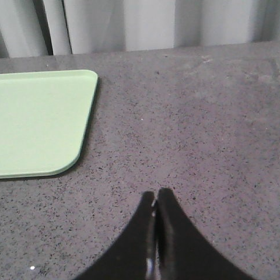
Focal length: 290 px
**What's the along-axis gap between the gripper tips and the light-green tray at column 26, row 122?**
The along-axis distance from the fingertips to the light-green tray at column 26, row 122 works out to 323mm.

**How far apart sideways are the gripper tips and the light-green tray at column 26, row 122, and in what direction?**
The lateral shift required before the jaws line up with the light-green tray at column 26, row 122 is 204mm left.

